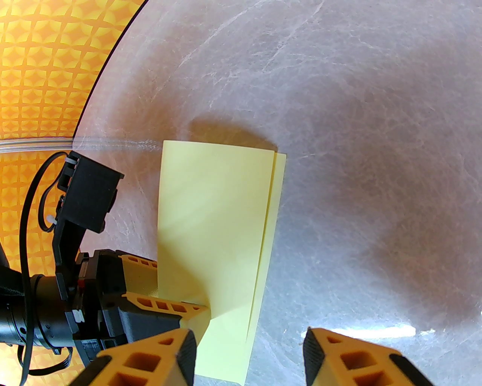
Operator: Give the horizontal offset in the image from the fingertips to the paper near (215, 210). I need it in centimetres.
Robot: 2.0 centimetres left
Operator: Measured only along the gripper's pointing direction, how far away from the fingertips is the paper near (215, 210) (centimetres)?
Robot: roughly 8.3 centimetres
